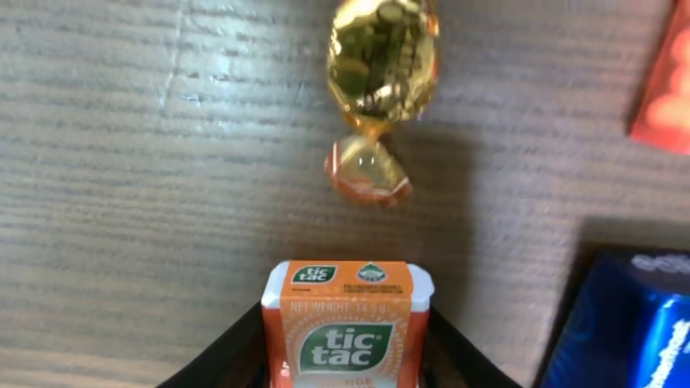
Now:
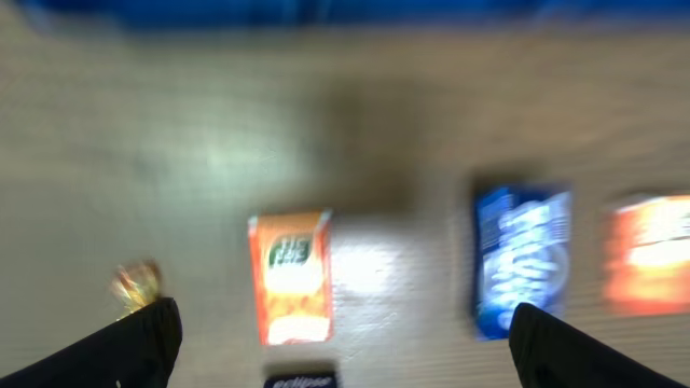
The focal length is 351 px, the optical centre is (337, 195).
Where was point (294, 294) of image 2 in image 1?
out of view
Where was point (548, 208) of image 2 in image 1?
out of view
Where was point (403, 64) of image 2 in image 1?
out of view
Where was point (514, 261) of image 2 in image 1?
out of view
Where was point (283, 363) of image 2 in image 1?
[649, 215]
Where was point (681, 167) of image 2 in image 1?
out of view
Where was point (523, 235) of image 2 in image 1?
out of view
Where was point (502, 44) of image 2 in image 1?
out of view
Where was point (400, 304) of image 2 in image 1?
out of view
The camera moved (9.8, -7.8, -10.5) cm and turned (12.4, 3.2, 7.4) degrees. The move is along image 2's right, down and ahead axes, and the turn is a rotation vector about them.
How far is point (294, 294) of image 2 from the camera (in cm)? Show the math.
Match in image 1: out of view, so can't triangulate
Depth by eye ~ 17.5 cm
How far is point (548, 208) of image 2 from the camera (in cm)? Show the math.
Match in image 1: out of view, so can't triangulate
Depth by eye ~ 16.7 cm
